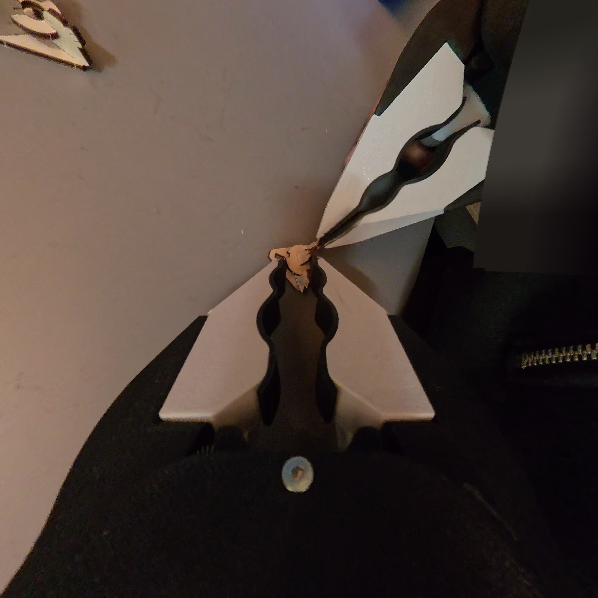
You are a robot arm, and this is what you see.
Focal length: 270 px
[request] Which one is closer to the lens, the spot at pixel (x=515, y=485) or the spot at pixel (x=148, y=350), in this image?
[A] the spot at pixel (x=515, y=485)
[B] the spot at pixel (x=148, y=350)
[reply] A
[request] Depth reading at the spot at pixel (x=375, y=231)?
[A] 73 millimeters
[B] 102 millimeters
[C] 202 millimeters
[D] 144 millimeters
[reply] D
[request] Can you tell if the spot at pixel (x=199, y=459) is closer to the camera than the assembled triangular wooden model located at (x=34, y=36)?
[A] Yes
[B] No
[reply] A
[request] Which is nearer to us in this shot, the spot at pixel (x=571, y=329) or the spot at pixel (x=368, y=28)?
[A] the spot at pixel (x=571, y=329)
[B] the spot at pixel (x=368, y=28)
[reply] A
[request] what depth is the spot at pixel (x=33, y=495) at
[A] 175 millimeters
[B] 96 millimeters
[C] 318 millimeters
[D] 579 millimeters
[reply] B
